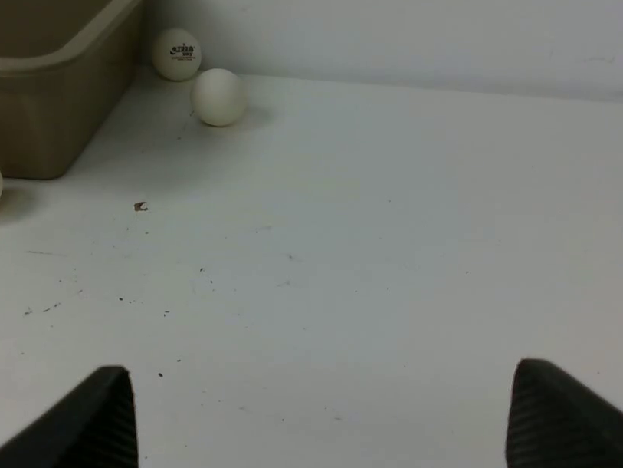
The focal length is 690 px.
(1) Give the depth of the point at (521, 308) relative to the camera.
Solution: Around 14.3 in.
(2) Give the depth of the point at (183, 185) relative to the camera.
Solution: Around 17.6 in.
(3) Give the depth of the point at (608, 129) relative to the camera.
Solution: Around 21.0 in.
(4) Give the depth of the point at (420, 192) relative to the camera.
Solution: Around 17.7 in.
